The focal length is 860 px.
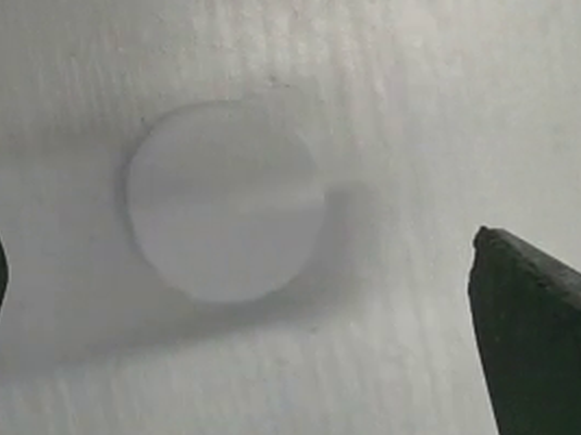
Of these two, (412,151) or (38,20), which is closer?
(38,20)

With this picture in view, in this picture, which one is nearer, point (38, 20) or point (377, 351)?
point (38, 20)

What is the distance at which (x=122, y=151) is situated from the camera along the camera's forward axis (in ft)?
0.562

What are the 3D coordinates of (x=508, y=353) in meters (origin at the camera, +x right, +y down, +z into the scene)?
(0.032, 0.020, 0.130)

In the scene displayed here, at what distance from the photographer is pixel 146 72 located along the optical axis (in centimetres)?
16.9

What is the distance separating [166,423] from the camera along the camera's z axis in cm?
18.5

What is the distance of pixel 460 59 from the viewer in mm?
182

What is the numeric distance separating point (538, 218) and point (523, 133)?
19 mm

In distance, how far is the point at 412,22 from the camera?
178 mm

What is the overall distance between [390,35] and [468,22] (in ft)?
0.057

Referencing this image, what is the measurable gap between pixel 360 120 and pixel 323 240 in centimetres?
2.7

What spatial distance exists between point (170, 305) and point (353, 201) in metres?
0.044

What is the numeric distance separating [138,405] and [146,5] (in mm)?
84

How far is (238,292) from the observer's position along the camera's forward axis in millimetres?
183

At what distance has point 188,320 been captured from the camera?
0.182 metres

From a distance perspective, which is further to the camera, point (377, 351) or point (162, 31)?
point (377, 351)

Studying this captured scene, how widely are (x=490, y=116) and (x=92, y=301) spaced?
0.093 m

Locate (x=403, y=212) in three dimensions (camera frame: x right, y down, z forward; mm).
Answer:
(24, -2, 187)

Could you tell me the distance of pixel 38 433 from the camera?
180 millimetres

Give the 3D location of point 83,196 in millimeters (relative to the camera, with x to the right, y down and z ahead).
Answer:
(-42, -4, 172)

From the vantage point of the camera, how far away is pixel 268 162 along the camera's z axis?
0.178 metres
